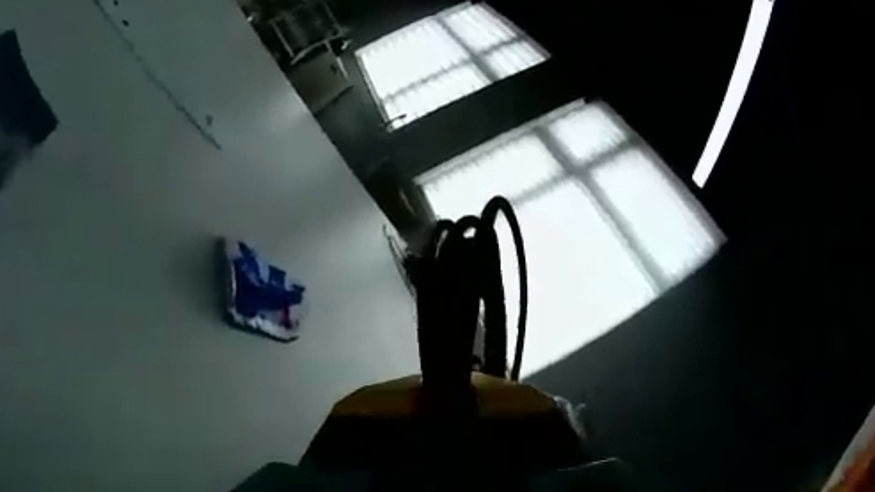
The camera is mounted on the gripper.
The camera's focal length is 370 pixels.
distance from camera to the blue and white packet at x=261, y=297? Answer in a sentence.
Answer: From where the picture was taken, the blue and white packet at x=261, y=297 is about 375 mm away.
